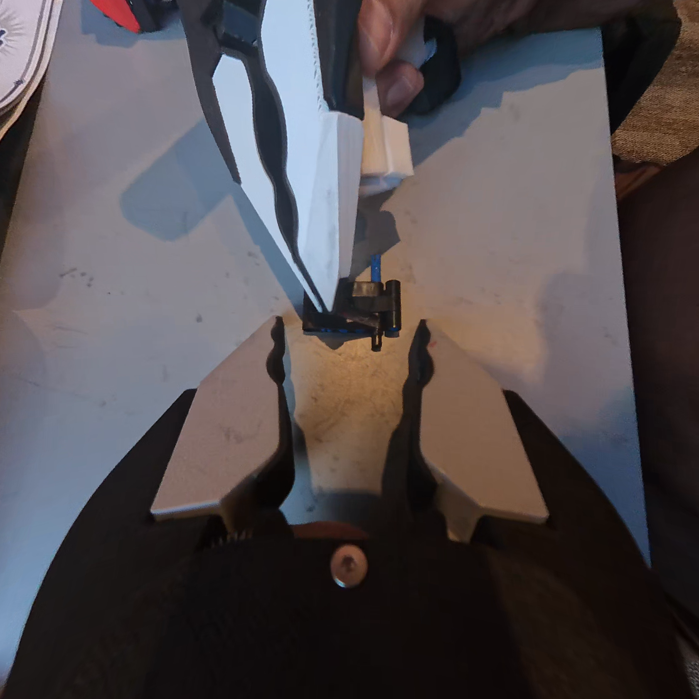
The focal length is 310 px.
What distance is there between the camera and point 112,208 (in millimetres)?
168

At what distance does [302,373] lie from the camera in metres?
0.149

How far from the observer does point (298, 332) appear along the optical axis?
0.153m

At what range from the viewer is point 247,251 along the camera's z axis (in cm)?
16.3

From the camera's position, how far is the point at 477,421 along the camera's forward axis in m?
0.080

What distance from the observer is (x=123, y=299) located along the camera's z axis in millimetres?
157

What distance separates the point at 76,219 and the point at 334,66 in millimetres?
163

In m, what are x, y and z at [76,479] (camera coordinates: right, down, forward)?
(-0.120, 0.057, 0.138)

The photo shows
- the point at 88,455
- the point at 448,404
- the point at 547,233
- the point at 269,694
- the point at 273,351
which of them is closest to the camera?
the point at 269,694

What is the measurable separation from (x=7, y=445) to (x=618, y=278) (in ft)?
0.995

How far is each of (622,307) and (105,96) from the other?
31.1cm

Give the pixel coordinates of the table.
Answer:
(102, 339)

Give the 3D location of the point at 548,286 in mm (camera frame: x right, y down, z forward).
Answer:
(102, -32, 158)

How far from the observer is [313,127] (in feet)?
0.310

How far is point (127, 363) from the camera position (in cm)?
14.9

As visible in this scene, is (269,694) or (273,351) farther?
(273,351)

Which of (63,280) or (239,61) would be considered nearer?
(239,61)

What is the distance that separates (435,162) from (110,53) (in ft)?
0.690
